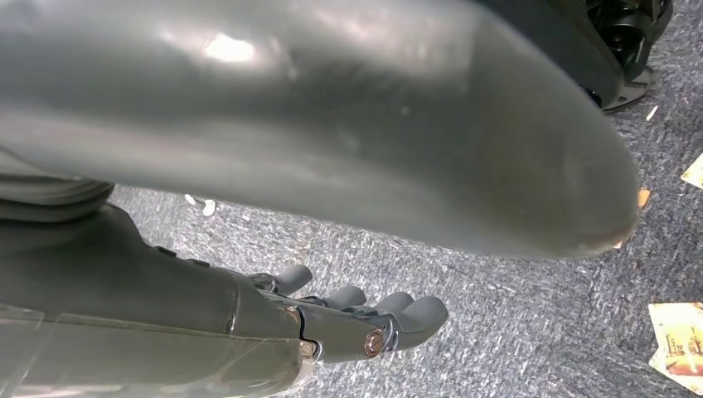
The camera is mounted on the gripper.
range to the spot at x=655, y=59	54 cm
